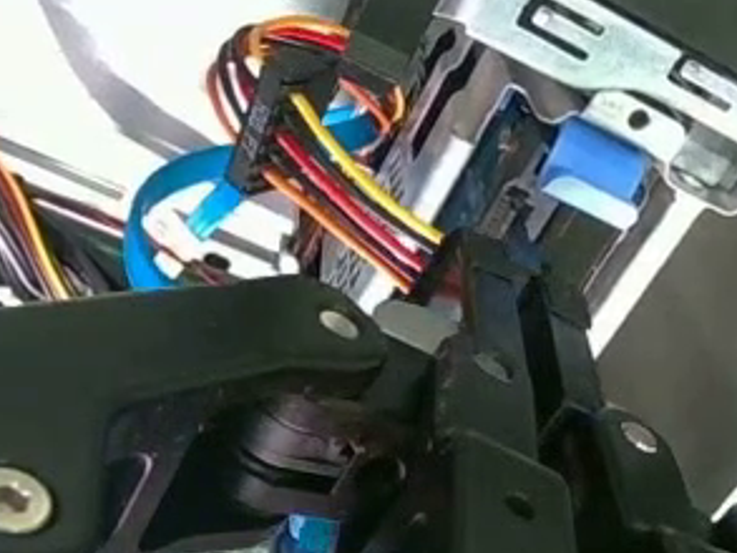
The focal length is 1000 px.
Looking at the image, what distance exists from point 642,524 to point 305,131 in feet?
0.294

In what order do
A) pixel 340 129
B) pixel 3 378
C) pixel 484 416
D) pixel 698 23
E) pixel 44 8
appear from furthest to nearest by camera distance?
pixel 44 8 > pixel 340 129 > pixel 698 23 > pixel 484 416 > pixel 3 378

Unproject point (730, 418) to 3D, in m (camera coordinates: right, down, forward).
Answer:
(0.078, 0.031, 0.209)

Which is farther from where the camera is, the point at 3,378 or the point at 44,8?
the point at 44,8

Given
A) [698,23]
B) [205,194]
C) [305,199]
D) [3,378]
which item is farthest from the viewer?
[205,194]

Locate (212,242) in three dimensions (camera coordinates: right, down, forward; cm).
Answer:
(-5.2, -1.1, 34.1)

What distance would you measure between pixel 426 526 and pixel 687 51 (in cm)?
8.6

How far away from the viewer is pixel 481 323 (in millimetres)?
128

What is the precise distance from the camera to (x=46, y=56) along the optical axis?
1.034ft

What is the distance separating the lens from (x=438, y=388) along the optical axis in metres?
0.110

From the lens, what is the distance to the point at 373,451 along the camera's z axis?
0.113 m

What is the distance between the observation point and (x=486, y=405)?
0.358 ft

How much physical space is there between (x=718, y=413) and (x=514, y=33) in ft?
0.384

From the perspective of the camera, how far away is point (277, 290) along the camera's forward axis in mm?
110

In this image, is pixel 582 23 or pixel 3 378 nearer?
pixel 3 378

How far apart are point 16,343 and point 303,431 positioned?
3.4 centimetres

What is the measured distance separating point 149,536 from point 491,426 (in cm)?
3.8

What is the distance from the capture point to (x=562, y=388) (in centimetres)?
12.6

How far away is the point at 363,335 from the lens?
0.111 m

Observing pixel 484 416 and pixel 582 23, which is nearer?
pixel 484 416

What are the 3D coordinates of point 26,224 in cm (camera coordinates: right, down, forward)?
(-8.7, -1.3, 26.3)

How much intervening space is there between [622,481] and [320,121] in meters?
0.085

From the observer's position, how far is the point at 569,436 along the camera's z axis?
0.407ft
